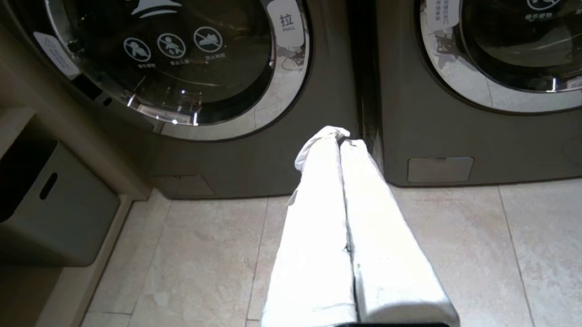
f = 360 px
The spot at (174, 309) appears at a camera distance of 39.7 in.
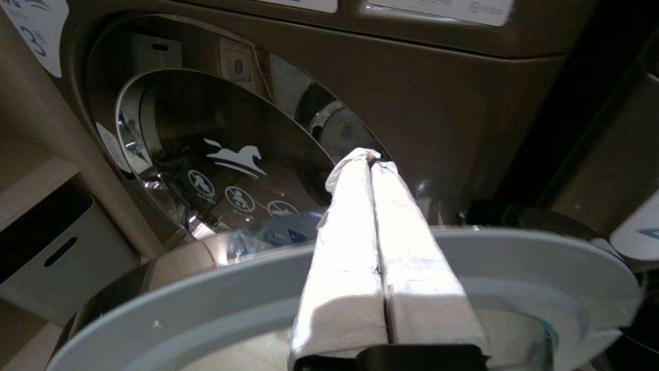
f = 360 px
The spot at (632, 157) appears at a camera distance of 10.2 in.
